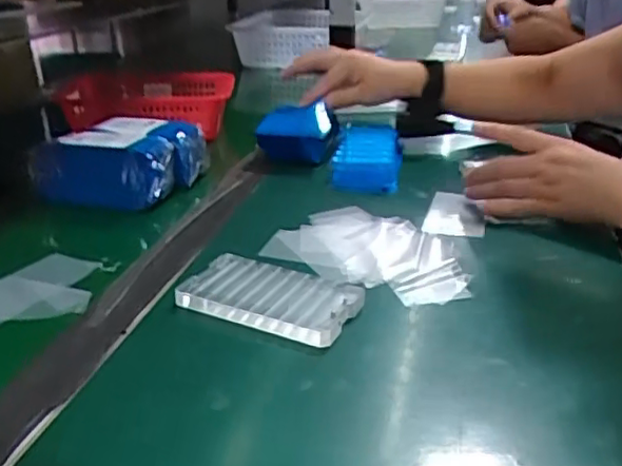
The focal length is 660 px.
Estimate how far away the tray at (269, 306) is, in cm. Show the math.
Edge pixels: (188, 278), (350, 318)
True span ≈ 12.2 cm
Span in pixels = √((350 - 188)² + (318 - 278)²) = 167 px
Depth = focal length · true span / span in pixels = 660 · 12.2 / 167 = 48.2 cm
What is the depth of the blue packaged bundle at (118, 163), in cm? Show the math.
Edge pixels: (28, 163), (208, 163)
True span ≈ 18.9 cm
Span in pixels = 208 - 28 = 180 px
Depth = focal length · true span / span in pixels = 660 · 18.9 / 180 = 69.3 cm
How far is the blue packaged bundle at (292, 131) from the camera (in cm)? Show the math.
Edge pixels: (255, 131), (338, 131)
True span ≈ 9.8 cm
Span in pixels = 338 - 255 = 83 px
Depth = focal length · true span / span in pixels = 660 · 9.8 / 83 = 77.9 cm
